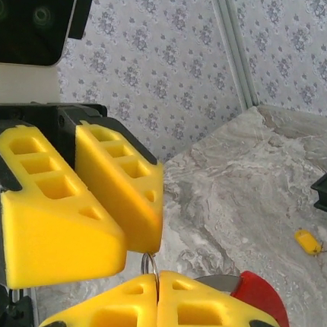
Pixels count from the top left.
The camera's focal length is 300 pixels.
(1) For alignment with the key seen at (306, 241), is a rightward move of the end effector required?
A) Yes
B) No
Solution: A)
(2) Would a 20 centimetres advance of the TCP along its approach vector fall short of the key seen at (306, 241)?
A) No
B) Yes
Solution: B)
